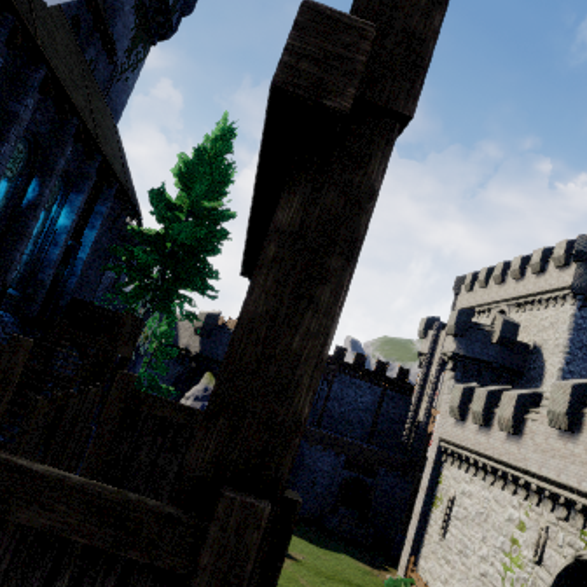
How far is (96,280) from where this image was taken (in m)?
25.6

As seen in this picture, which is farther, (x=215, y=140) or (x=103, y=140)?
(x=215, y=140)

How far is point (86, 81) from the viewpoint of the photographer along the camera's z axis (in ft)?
60.7

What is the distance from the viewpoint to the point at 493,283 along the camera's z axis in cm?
4869

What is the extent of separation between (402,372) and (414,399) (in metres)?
4.58

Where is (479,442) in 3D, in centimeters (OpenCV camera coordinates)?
(949, 749, 2903)

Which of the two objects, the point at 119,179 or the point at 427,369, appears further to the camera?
the point at 427,369

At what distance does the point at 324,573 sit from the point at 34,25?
2795cm

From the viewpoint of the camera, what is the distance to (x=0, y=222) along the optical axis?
48.1 ft

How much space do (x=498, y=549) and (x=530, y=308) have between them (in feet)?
68.8

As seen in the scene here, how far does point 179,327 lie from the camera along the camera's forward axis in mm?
47392

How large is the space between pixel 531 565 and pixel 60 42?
24.9 meters

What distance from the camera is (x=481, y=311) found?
49.6 metres

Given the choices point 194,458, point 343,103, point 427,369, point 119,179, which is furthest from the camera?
point 427,369

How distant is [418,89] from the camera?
2.04m

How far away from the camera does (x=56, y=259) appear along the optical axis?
18324 mm

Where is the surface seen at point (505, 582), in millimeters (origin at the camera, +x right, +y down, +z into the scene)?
(8861, 11952, 24157)

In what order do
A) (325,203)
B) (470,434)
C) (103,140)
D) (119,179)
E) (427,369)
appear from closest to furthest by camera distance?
(325,203)
(103,140)
(119,179)
(470,434)
(427,369)

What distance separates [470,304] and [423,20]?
52573 millimetres

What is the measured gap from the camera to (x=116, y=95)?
27950 mm

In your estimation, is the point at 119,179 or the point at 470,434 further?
the point at 470,434

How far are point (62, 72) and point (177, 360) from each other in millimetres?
34131

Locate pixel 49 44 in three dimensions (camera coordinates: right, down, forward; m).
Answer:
(-6.02, -6.19, 13.45)
